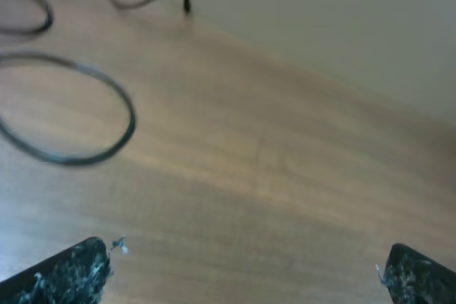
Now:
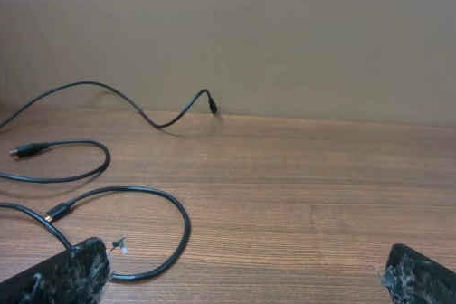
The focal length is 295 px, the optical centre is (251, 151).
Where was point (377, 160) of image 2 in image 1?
[330, 117]
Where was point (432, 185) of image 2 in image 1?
[368, 153]
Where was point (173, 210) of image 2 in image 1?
[119, 102]
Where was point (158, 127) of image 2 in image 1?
[119, 6]
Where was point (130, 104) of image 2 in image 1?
out of view
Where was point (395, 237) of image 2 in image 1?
[324, 188]
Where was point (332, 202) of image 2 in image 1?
[280, 142]
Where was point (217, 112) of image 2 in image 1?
[190, 13]
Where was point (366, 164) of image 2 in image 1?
[320, 117]
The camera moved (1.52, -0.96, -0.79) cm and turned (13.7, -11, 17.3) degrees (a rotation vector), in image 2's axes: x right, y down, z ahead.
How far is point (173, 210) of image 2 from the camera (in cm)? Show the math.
Same point in image 1: (119, 102)
Lens distortion: small
Without the rotation = (119, 102) rotated by (-13.7, 11, -17.3) degrees = (184, 204)
Shift in x = 184 - 173 = 11 px
Pixels from centre = 184 - 251 = -67 px
Depth = (focal length · move right - pixels from centre · move ahead) / shift = (295 · 1.52 - (-67) · (-0.79)) / 11 = (448.4 - 52.93) / 11 = 395.47 / 11 = 36.0 cm
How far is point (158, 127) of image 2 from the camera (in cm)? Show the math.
Same point in image 1: (119, 6)
Lens distortion: small
Without the rotation = (119, 6) rotated by (-13.7, 11, -17.3) degrees = (166, 122)
Shift in x = 166 - 158 = 8 px, too small to triangulate
Depth by eye ≈ 55.4 cm
